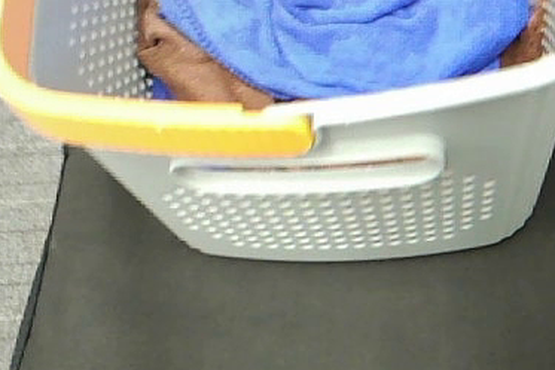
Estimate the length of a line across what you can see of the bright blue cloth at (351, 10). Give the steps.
True span: about 21.3 cm
Edges: (161, 10), (528, 10)
Apparent span = 528 - 161 = 367 px
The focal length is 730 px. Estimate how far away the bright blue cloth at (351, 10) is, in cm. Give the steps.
Distance = focal length * true span / apparent span = 730 * 21.3 / 367 = 42.4 cm
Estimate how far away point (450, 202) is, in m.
0.370
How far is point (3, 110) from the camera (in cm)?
136.4
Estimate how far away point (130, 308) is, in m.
0.457
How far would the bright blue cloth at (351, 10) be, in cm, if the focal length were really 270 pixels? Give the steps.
Distance = focal length * true span / apparent span = 270 * 21.3 / 367 = 15.7 cm
